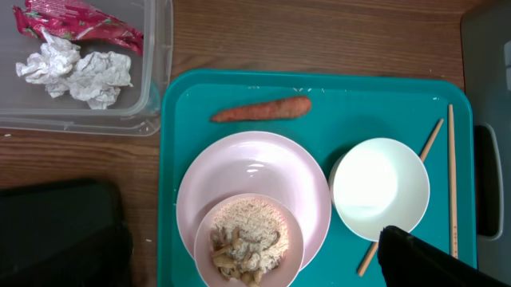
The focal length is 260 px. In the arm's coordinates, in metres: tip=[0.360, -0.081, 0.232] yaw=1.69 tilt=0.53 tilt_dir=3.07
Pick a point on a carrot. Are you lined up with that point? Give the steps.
Carrot: at (290, 108)
Going straight down, the gripper lands at: (234, 183)
Offset right in the image ≈ 0.065 m
Offset up in the image ≈ 0.092 m
Image right, in the arm's axes = (cos(yaw), sin(yaw)) = (cos(1.69), sin(1.69)) = (-0.119, 0.993)
Image up, in the arm's axes = (-sin(yaw), cos(yaw)) = (-0.993, -0.119)
Move = offset right × image right + offset up × image up = 0.065 × (-0.119, 0.993) + 0.092 × (-0.993, -0.119) = (-0.099, 0.054) m
Target = tip + move = (0.360, -0.081) + (-0.099, 0.054) = (0.261, -0.027) m
Length of the move = √((-0.099)² + 0.054²) = 0.113 m
Lined up (within 0.02 m)? 0.113 ≥ 0.02, so no
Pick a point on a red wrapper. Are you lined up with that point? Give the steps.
Red wrapper: at (72, 20)
Going straight down, the gripper lands at: (234, 183)
Offset right in the image ≈ -0.182 m
Offset up in the image ≈ 0.181 m
Image right, in the arm's axes = (cos(yaw), sin(yaw)) = (cos(1.69), sin(1.69)) = (-0.119, 0.993)
Image up, in the arm's axes = (-sin(yaw), cos(yaw)) = (-0.993, -0.119)
Move = offset right × image right + offset up × image up = -0.182 × (-0.119, 0.993) + 0.181 × (-0.993, -0.119) = (-0.158, -0.202) m
Target = tip + move = (0.360, -0.081) + (-0.158, -0.202) = (0.202, -0.283) m
Length of the move = √((-0.158)² + (-0.202)²) = 0.256 m
Lined up (within 0.02 m)? 0.256 ≥ 0.02, so no
